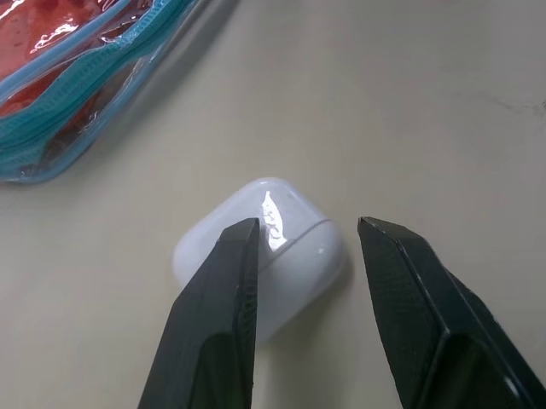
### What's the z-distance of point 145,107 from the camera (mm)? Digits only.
177

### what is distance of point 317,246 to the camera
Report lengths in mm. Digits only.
96

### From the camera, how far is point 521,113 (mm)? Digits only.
134

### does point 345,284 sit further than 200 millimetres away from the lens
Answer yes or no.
no

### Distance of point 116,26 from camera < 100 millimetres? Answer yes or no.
no

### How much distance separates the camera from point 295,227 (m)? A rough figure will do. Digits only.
0.10

